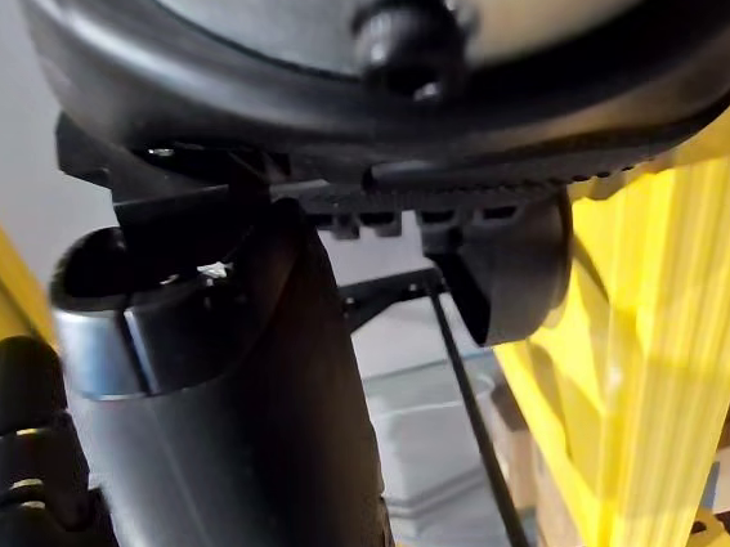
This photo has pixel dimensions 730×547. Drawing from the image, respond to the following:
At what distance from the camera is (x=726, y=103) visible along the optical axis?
0.214 feet

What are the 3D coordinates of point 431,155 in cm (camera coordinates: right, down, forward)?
(1.1, -1.9, 6.3)

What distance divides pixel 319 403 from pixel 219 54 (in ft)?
0.184

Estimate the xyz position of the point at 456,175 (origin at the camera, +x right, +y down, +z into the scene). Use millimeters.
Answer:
(17, -18, 71)

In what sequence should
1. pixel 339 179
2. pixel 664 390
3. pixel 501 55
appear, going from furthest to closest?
pixel 664 390
pixel 339 179
pixel 501 55

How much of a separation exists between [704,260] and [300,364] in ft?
0.474

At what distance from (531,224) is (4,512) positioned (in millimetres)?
203

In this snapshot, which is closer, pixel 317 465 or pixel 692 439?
pixel 317 465

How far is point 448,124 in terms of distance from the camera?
57 millimetres

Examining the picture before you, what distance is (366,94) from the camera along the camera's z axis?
0.053 metres

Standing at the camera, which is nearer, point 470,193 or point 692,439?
point 470,193

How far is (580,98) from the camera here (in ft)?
0.182

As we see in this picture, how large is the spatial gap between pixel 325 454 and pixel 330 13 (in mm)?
68

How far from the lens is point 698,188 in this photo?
0.118 metres

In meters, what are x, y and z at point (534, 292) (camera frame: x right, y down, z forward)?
(0.088, 0.010, 0.200)

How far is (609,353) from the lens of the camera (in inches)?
6.99

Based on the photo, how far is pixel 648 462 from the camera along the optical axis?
18.5 cm

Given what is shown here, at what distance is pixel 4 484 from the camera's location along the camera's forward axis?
0.309ft

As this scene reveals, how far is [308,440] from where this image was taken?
66mm

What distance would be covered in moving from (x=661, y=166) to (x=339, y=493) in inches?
5.19

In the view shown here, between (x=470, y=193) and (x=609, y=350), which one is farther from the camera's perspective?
(x=609, y=350)

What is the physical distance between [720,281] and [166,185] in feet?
0.571

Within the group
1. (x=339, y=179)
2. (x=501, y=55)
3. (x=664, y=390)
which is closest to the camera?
(x=501, y=55)
